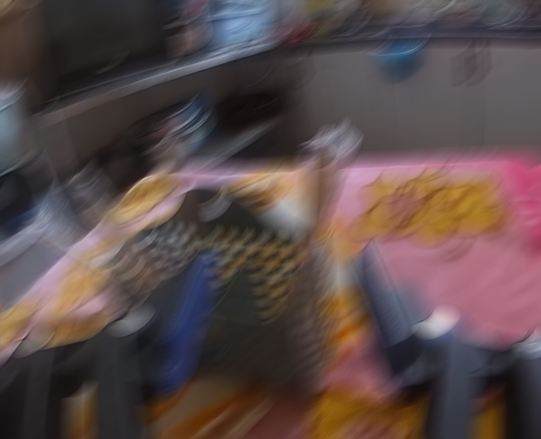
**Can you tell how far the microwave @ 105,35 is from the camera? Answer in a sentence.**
The z-distance from the camera to the microwave @ 105,35 is 73.5 cm.

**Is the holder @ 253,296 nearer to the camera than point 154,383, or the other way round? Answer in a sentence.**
Of the two, point 154,383 and the holder @ 253,296, the one nearest the camera is point 154,383.

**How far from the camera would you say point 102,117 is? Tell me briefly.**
The depth at point 102,117 is 117.8 cm.

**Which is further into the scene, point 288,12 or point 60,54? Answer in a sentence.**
Out of point 288,12 and point 60,54, the one further from the camera is point 288,12.

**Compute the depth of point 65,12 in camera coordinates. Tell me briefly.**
The z-distance from the camera to point 65,12 is 64.2 cm.

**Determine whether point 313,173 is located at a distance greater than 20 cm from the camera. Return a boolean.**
True

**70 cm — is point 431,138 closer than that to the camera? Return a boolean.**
False

